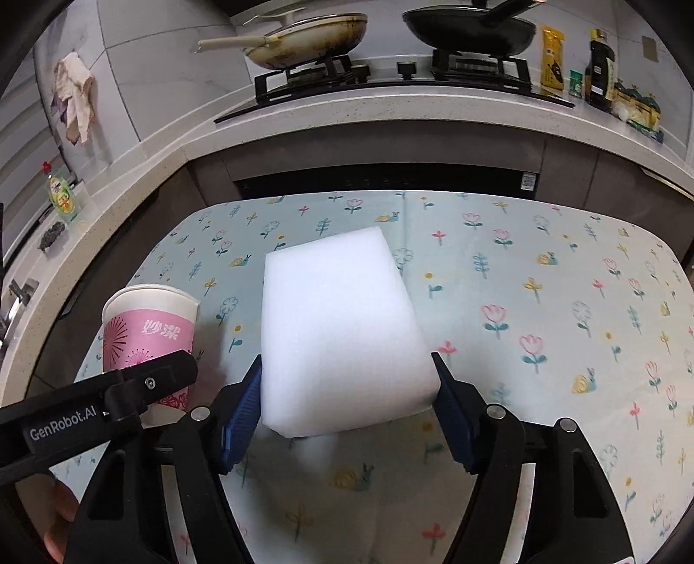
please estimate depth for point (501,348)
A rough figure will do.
13 cm
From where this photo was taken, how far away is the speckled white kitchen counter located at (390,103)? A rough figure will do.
32 cm
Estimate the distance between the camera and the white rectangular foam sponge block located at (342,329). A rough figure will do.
11 cm
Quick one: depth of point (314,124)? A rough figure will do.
36 cm
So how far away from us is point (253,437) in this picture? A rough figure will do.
12 cm
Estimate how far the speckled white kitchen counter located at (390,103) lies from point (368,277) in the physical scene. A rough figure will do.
33 cm
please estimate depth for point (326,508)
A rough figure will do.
10 cm
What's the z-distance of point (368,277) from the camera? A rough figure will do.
12 cm
